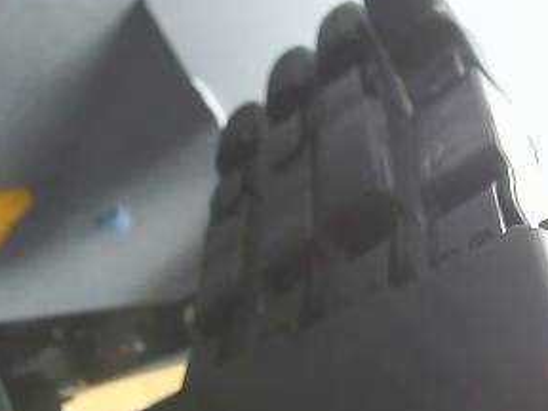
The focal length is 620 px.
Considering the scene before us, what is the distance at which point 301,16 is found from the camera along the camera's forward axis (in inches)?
10.08

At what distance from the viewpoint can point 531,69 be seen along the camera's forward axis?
22.3 cm

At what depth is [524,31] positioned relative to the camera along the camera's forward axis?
0.741 feet

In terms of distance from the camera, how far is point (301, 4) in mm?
257

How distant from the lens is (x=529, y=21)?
8.88 inches
